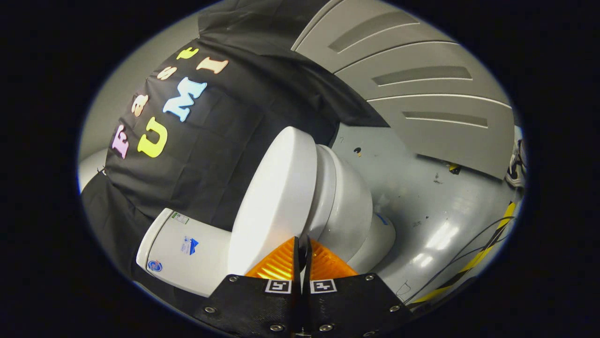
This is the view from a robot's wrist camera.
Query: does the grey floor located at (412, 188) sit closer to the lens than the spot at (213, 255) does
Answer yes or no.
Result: no
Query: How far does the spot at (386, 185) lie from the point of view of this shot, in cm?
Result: 59.9
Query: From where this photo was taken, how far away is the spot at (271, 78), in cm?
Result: 93.7
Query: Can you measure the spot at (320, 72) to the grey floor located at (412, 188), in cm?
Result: 88.3
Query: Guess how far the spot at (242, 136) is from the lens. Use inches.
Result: 38.9
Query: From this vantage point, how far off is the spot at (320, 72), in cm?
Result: 73.6
